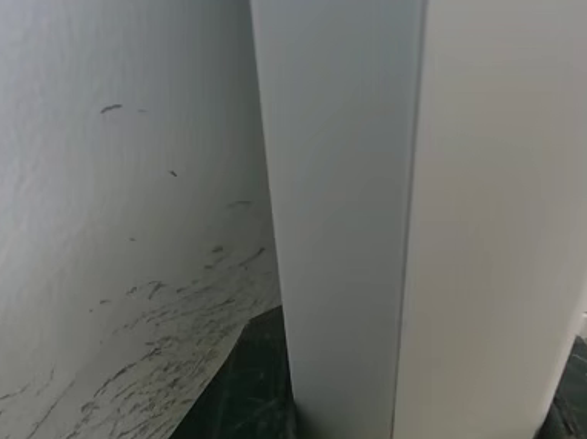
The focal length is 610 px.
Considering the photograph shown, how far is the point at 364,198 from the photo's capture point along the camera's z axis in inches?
1.99

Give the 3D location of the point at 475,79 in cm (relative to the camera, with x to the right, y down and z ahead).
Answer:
(1.4, -1.0, 4.5)

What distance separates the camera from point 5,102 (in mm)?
74

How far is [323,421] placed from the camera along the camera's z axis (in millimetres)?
65

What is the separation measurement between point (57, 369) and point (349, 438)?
5.0 centimetres

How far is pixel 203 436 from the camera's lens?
0.06m

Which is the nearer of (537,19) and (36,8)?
(537,19)

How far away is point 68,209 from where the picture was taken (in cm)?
8.4

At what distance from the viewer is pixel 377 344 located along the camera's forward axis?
5.6cm

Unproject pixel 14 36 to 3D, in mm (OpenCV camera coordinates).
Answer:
(-31, -20, 73)

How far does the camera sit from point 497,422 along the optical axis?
6.0 centimetres

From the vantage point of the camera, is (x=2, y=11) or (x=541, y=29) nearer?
(x=541, y=29)

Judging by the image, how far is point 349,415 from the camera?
0.203ft

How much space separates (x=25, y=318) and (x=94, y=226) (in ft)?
0.05

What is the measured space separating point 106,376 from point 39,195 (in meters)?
0.03

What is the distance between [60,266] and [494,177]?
0.204 feet

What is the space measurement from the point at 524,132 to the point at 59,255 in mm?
64

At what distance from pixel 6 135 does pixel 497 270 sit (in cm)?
5.8

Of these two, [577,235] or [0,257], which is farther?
[0,257]

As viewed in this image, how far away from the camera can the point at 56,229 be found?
84 millimetres

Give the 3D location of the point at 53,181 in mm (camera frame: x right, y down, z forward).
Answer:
(-31, -5, 81)
